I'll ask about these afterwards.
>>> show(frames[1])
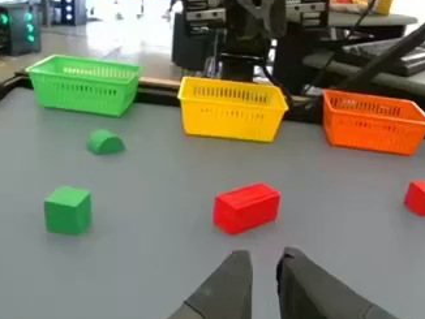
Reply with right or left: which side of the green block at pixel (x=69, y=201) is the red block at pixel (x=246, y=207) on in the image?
right
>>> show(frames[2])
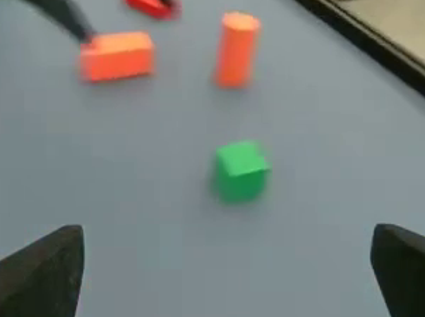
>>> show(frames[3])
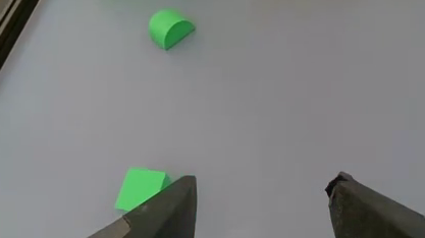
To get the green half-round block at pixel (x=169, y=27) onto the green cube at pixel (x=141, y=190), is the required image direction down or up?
down
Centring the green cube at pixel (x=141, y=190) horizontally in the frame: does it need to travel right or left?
right
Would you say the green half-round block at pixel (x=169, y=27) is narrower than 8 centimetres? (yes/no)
yes
